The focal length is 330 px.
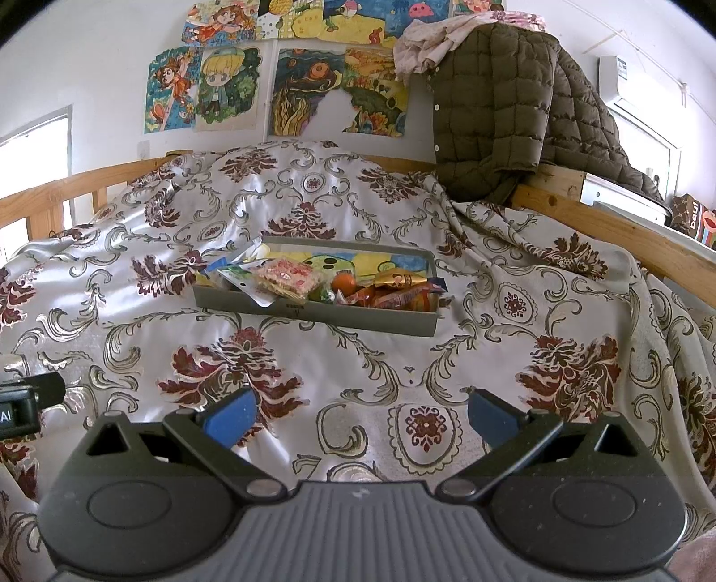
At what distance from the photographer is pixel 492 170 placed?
78.5 cm

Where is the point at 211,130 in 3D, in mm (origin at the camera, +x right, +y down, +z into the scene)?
(-598, -717, 1081)

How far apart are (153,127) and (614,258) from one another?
1564 mm

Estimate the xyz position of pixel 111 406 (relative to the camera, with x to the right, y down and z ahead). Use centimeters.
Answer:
(-21.8, 8.3, 21.9)

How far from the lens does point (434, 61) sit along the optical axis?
81.2cm

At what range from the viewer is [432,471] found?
23.9 centimetres

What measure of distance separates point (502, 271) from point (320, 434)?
39.5 centimetres

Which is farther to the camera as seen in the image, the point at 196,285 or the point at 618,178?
the point at 618,178

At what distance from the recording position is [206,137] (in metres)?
1.089

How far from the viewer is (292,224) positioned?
721mm

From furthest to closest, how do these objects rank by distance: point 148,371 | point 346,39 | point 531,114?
point 346,39
point 531,114
point 148,371

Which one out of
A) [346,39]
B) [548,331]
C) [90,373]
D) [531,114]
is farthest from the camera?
[346,39]

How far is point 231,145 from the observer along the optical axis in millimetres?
1120

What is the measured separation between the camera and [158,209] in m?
0.648

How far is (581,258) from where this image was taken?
452mm

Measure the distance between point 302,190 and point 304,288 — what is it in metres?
0.460

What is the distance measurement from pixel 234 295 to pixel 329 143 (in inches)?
27.70

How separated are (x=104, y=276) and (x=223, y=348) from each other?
0.251 metres

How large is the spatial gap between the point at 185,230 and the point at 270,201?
0.215m

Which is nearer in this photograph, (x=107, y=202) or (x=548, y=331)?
(x=548, y=331)

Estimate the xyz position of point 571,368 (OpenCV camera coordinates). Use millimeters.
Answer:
(257, 70, 348)

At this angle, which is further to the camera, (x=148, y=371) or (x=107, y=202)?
(x=107, y=202)

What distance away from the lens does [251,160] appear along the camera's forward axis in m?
0.808
